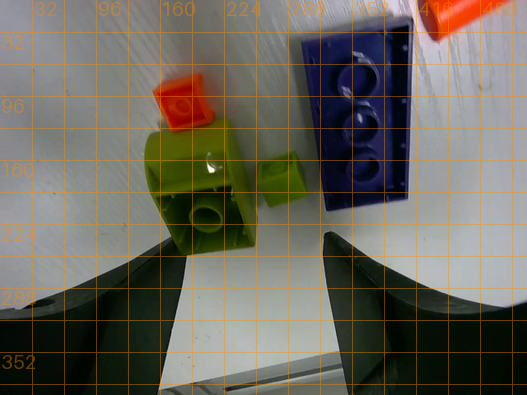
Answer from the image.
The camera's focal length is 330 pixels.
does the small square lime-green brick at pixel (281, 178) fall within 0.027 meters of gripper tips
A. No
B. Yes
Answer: A. No
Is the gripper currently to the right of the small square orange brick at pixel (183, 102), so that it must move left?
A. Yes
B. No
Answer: A. Yes
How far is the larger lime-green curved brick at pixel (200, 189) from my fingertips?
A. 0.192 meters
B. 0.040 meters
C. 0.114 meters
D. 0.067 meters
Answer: B. 0.040 meters
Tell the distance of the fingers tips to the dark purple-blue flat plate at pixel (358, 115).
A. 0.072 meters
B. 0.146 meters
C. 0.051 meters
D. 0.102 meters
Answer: A. 0.072 meters
